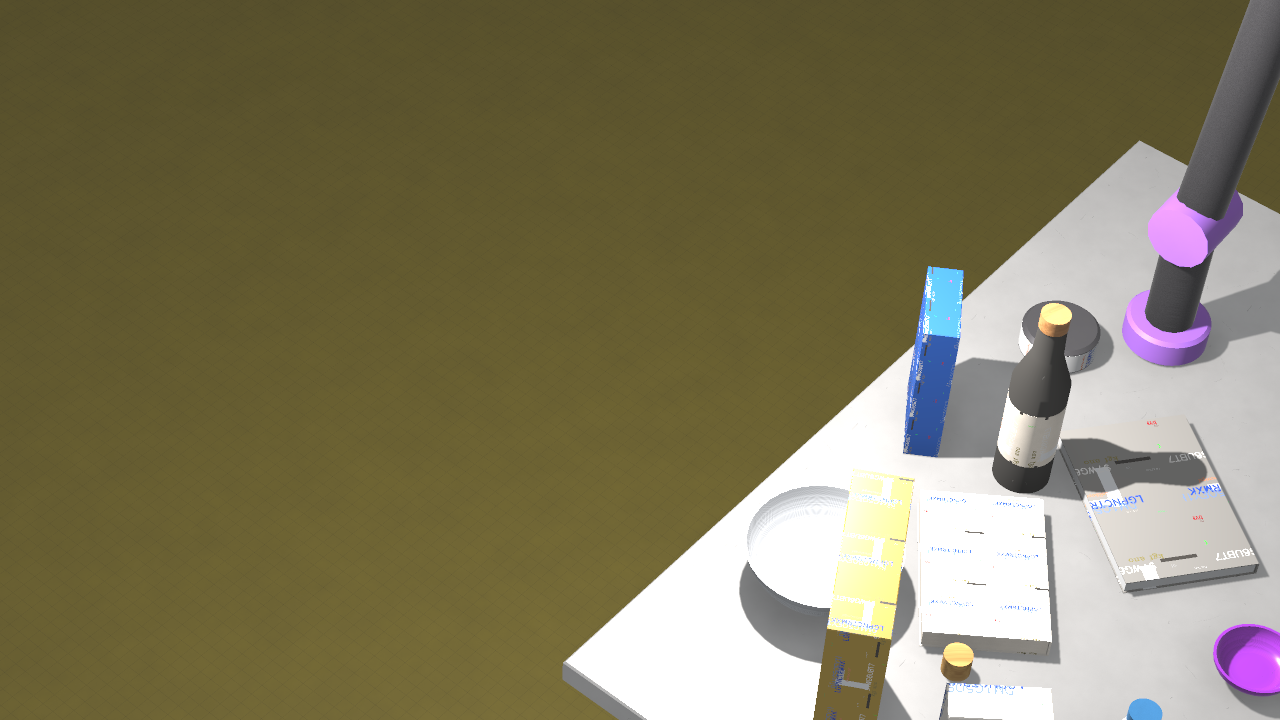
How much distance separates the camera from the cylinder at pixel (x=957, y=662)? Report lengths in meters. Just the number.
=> 2.43
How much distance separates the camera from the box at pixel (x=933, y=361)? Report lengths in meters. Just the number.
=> 2.55
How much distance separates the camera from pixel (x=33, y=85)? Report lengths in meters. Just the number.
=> 4.22
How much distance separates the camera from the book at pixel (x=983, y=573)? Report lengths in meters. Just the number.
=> 2.51
